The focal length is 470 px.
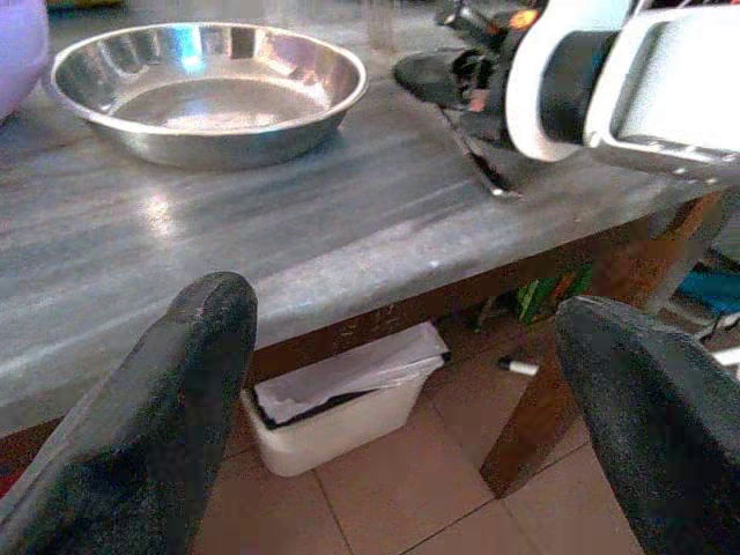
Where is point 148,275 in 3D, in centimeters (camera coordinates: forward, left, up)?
(17.4, 8.3, 0.1)

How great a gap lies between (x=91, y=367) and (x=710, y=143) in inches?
8.50

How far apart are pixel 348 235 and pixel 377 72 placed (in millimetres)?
195

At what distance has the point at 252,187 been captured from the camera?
0.221 meters

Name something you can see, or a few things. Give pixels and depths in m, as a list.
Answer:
- white bin (335,405): 0.714 m

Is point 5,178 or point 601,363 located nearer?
point 601,363

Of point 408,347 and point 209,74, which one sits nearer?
point 209,74

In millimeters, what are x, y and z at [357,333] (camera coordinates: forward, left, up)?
(200, 6, -23)

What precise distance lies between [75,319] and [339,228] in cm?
10.4

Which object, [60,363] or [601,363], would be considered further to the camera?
[60,363]

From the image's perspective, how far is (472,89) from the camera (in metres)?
0.227

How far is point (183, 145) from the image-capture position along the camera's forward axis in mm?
200

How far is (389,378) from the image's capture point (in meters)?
0.734

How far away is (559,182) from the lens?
0.810 ft

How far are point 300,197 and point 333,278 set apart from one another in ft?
0.179

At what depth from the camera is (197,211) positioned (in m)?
0.205

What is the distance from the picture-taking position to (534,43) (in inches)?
7.45

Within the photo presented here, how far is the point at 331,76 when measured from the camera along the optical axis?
0.282m
